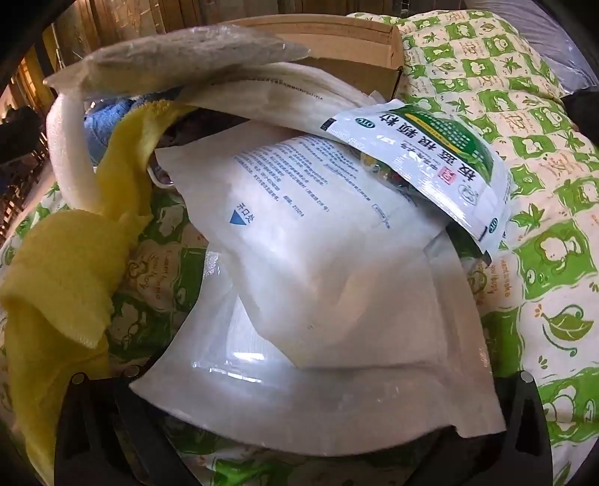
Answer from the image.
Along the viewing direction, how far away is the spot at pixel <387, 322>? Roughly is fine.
roughly 3 inches

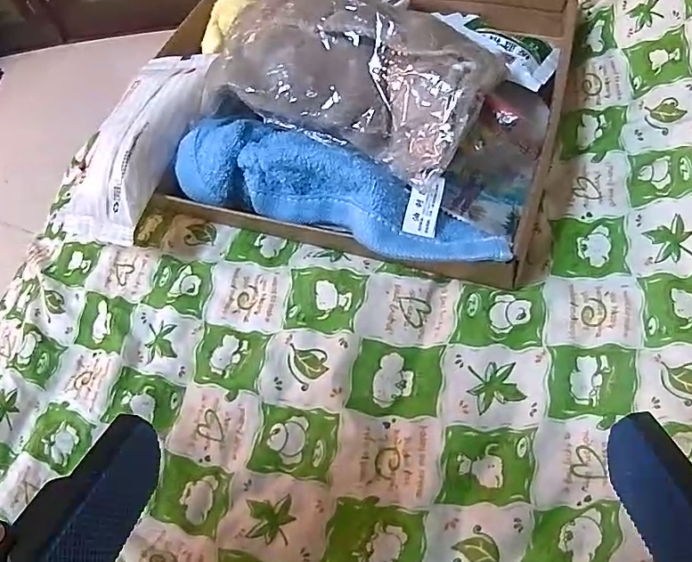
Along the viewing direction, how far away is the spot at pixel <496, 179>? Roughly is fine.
roughly 11 inches

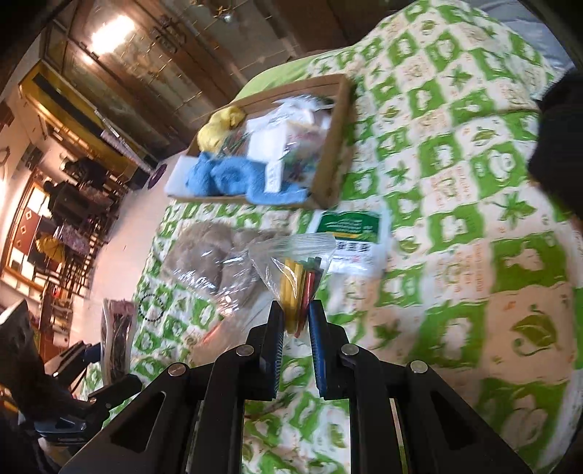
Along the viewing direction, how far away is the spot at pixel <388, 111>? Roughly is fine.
roughly 8 inches

